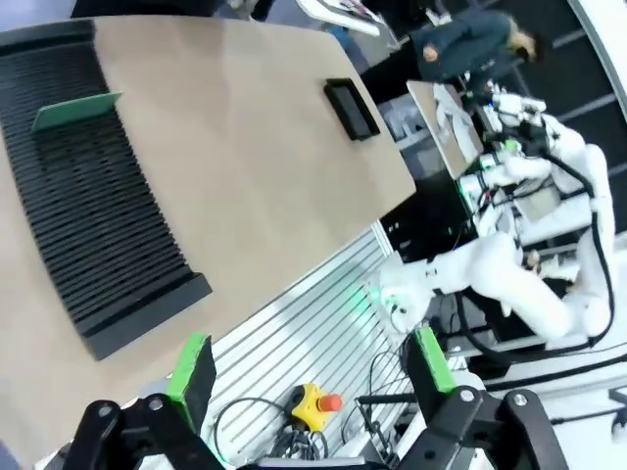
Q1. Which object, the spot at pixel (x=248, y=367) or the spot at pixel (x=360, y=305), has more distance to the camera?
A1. The spot at pixel (x=360, y=305).

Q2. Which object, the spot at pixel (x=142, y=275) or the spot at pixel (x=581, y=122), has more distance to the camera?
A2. The spot at pixel (x=581, y=122).

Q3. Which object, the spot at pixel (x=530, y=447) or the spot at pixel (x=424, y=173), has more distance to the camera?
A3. The spot at pixel (x=424, y=173).

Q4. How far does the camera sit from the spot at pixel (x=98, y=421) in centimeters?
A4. Close to 8.4 cm.

